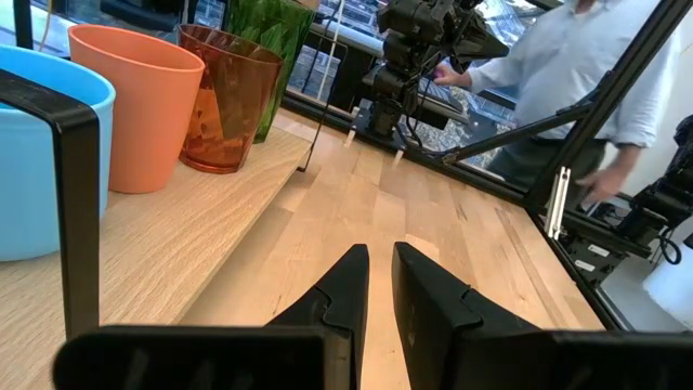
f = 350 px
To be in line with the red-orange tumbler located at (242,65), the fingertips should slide 0.10 m left.
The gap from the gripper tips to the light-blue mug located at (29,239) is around 0.20 m.
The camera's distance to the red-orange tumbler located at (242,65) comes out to 0.28 m.
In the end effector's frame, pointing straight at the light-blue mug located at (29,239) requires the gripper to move down.
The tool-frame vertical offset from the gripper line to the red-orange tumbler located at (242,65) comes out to 0.06 m up.
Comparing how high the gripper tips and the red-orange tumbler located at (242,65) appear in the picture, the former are lower.
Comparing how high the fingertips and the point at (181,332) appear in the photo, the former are higher.
